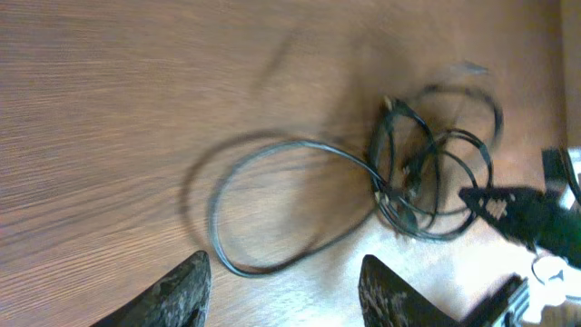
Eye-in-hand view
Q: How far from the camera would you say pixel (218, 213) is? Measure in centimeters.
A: around 24.6 cm
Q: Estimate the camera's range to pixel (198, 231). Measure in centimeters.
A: around 23.7 cm
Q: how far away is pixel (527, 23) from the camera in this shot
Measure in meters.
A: around 0.599 m
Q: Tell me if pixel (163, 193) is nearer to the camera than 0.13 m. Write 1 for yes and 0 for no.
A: 0
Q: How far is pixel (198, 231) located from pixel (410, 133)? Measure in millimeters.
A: around 293 mm
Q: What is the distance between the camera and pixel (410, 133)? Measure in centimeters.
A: around 38.9 cm
